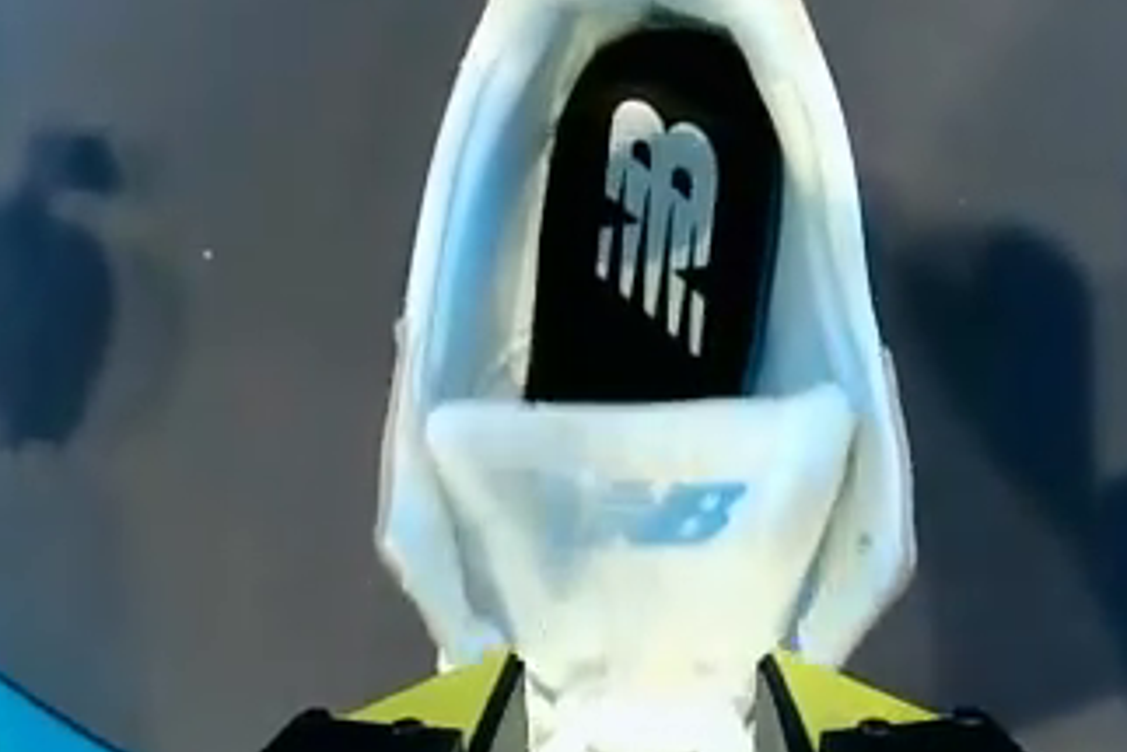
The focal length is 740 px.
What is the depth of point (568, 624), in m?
0.120
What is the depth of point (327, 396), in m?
0.231
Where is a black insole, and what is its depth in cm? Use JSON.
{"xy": [663, 208], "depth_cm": 17.4}
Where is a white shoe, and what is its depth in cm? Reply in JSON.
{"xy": [645, 442], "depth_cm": 11.1}
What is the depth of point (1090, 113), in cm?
20.7
